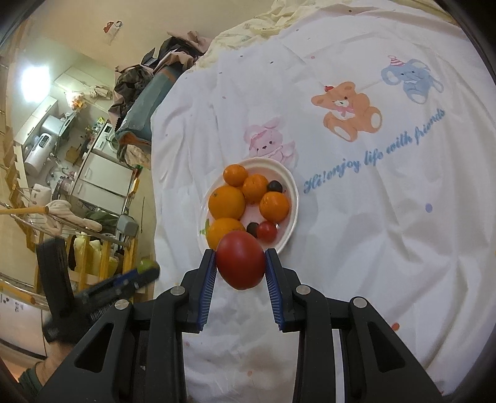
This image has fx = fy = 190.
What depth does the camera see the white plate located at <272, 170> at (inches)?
11.9 in or so.
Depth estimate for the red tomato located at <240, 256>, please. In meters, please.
I'd estimate 0.112 m.
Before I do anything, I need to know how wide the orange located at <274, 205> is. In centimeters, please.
Around 4.1 cm, I'd say.
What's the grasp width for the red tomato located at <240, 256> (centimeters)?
Roughly 3.1 cm.
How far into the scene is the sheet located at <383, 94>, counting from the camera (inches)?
That's 8.1 in.
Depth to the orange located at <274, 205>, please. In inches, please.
That's 10.2 in.
